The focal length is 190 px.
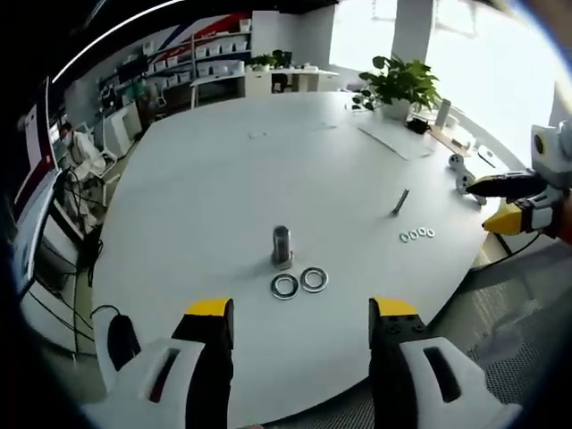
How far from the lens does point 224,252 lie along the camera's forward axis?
0.263 m

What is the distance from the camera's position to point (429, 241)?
0.290 metres

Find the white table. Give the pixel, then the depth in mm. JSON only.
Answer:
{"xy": [222, 180], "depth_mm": 374}

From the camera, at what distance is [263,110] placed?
69.9 cm

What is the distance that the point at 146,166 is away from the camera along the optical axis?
0.422 meters

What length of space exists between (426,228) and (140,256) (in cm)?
53.4

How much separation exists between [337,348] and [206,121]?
32.56 inches

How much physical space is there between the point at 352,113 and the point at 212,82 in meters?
4.891

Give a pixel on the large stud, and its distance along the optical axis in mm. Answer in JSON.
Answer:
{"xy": [282, 245], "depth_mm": 217}

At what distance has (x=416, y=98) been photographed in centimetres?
62.4

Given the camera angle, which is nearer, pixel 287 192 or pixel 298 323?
pixel 298 323

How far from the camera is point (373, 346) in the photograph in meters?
0.078

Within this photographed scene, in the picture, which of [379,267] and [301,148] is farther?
[301,148]

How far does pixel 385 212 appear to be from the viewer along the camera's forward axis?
33.2 centimetres

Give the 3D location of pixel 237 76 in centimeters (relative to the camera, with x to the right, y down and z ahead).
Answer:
(-93.8, -215.6, 219.0)

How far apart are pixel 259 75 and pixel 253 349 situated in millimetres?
3113

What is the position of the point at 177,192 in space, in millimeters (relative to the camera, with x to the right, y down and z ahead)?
(-261, -54, 346)

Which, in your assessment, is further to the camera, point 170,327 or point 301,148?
point 301,148

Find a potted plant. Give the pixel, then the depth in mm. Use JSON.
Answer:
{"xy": [401, 81], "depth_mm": 599}

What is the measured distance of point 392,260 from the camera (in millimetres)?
265
